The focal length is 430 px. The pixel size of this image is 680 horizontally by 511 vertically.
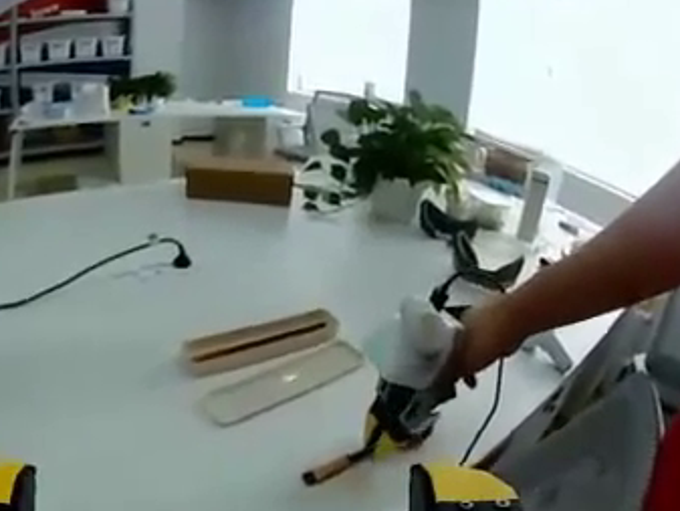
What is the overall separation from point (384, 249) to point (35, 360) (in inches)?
30.45

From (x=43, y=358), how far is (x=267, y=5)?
5.423 meters

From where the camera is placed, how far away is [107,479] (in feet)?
1.105

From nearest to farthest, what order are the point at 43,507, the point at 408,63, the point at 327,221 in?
the point at 43,507 < the point at 327,221 < the point at 408,63

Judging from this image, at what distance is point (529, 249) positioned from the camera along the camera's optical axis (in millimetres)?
1215

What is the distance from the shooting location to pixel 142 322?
1.935 feet

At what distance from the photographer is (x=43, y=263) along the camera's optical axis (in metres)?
0.691

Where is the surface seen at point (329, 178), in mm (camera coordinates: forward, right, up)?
(1148, -24, 207)

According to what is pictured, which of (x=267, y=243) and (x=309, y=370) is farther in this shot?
(x=267, y=243)

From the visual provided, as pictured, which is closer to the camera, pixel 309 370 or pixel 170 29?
pixel 309 370

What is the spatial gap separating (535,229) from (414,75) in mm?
2243

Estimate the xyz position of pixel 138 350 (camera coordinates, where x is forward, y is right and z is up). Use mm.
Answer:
(531, -275, -132)

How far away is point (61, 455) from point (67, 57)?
6005 millimetres

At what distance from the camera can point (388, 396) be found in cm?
42.7

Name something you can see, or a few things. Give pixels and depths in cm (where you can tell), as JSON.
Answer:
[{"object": "black cable", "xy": [41, 289]}, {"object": "utensil", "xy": [329, 467], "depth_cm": 41.8}, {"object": "table", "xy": [69, 390], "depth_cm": 42.8}]

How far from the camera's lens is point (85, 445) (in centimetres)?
36.5

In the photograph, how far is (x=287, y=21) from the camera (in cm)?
448.9

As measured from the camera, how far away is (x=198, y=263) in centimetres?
79.5
